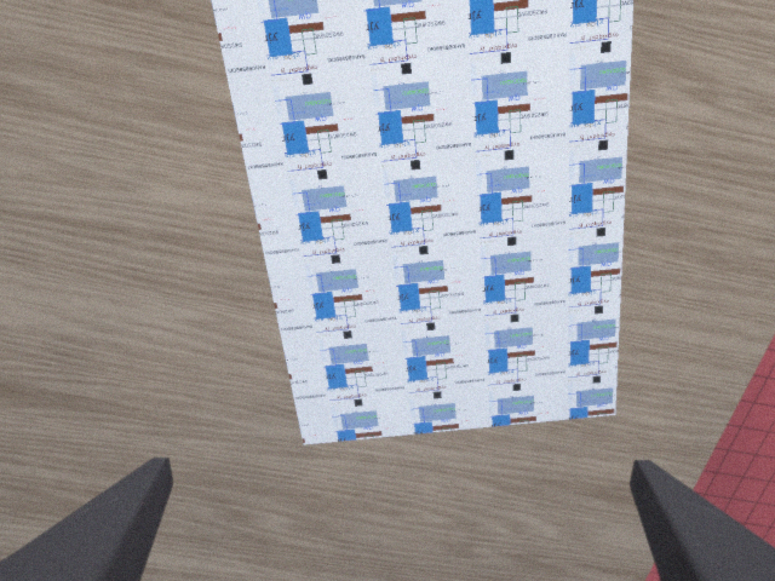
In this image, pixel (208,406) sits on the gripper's left.
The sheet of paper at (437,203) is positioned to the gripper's right.
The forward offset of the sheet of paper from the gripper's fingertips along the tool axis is 29.6 cm.
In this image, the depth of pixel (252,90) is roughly 37.6 cm.
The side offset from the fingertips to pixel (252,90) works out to 7.9 cm left.
